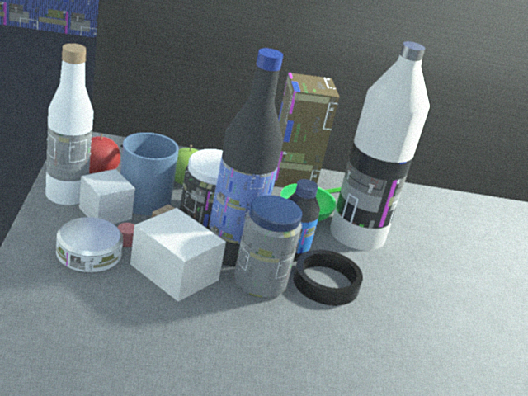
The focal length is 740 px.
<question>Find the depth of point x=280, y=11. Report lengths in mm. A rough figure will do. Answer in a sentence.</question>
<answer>I'd say 1521 mm.</answer>
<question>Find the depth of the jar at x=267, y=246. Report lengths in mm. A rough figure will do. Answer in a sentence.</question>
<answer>I'd say 936 mm.</answer>
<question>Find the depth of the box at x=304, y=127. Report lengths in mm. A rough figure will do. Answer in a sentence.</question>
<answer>I'd say 1185 mm.</answer>
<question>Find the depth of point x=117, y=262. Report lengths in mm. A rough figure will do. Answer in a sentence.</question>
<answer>I'd say 987 mm.</answer>
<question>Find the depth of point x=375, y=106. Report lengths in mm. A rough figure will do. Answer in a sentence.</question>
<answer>I'd say 1021 mm.</answer>
